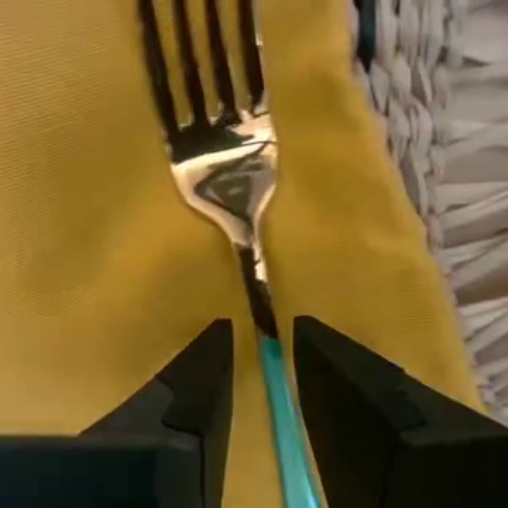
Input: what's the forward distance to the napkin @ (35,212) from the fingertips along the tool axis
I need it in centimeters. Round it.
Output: 1 cm.
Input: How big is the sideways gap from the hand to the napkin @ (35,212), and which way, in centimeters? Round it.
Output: It's 5 cm to the left.
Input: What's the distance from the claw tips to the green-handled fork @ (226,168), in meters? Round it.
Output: approx 0.04 m
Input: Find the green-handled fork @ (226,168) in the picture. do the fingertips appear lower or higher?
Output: In the picture, the fingertips appear lower than the green-handled fork @ (226,168).
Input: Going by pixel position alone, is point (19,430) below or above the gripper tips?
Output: Point (19,430) appears below the gripper tips in the 2D image.
